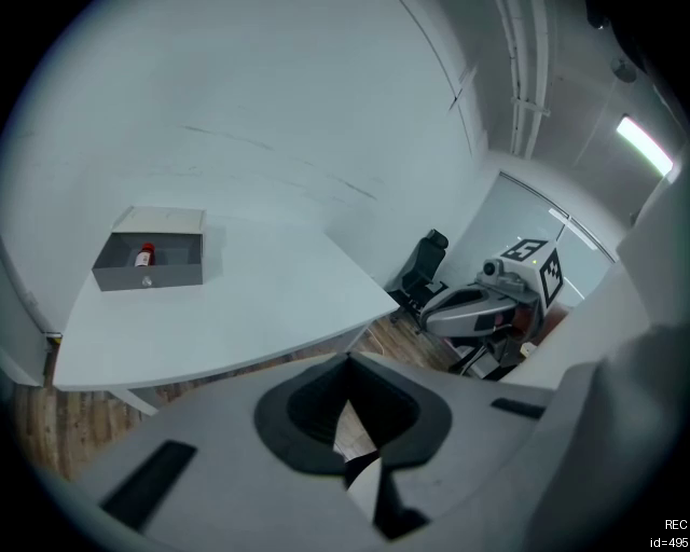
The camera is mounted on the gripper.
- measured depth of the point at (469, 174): 143.2 centimeters
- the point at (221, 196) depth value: 46.4 centimeters
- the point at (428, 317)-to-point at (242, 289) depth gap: 16.6 centimeters
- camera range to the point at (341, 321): 39.4 centimeters
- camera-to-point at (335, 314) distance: 40.7 centimeters
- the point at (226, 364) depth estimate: 19.6 centimeters
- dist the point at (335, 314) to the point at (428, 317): 27.8 centimeters
